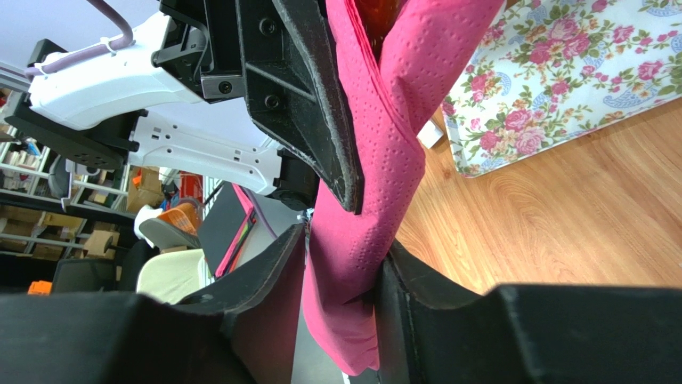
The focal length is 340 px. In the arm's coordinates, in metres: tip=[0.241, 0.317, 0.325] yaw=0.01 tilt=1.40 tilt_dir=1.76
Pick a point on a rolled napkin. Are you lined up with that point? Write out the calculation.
Rolled napkin: pixel (376, 184)
Spot straight below the gripper: (335, 230)
Offset right in the image ≈ 0.051 m
Offset up in the image ≈ -0.008 m, ignoring height (the point only appears above the landing spot because of the viewpoint)
Image right, in the arm's axes = (cos(yaw), sin(yaw)) = (cos(0.01), sin(0.01)) = (1.000, 0.010)
Image up, in the arm's axes = (-sin(yaw), cos(yaw)) = (-0.010, 1.000)
Move = offset right · image right + offset up · image up = 0.051 · (1.000, 0.010) + (-0.008) · (-0.010, 1.000) = (0.051, -0.007) m
Target = tip + move = (0.241, 0.317) + (0.051, -0.007) = (0.292, 0.310) m
Distance to move = √(0.051² + (-0.007)²) = 0.051 m
Lined up (within 0.02 m)? 0.051 ≥ 0.02, so no
